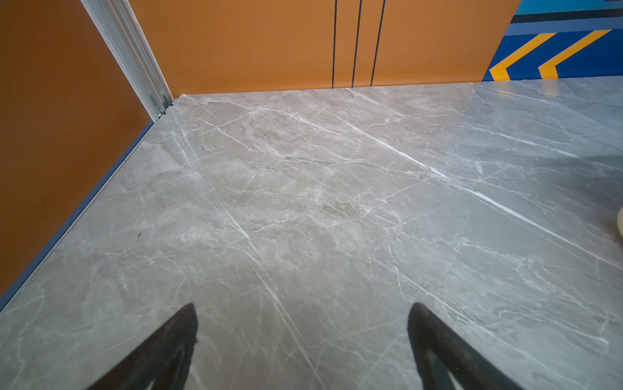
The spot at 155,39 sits 37.4 cm from the camera.
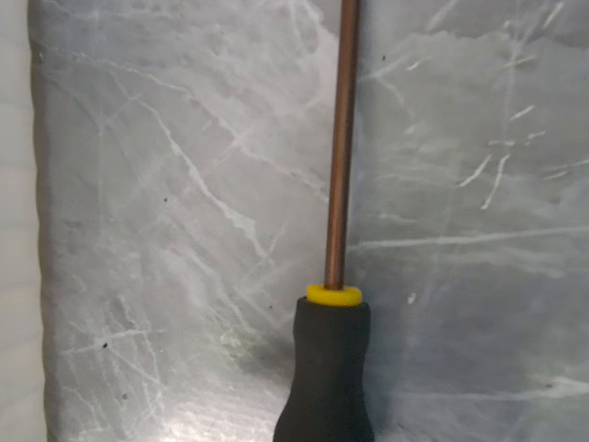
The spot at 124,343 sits 13.3 cm from the camera.
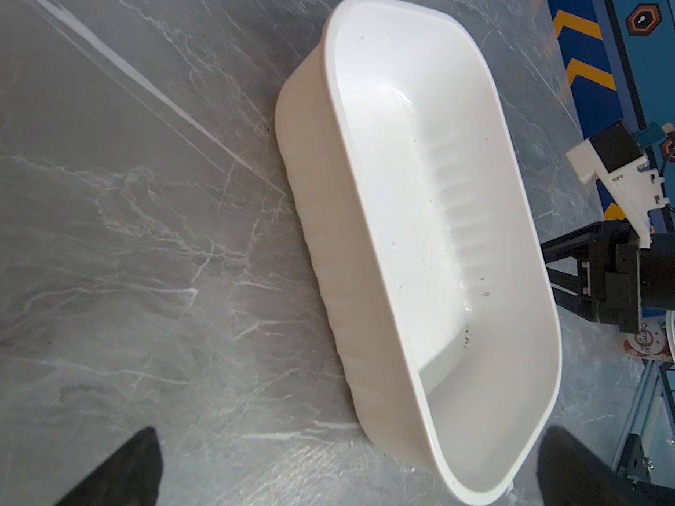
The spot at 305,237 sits 21.8 cm from the camera.
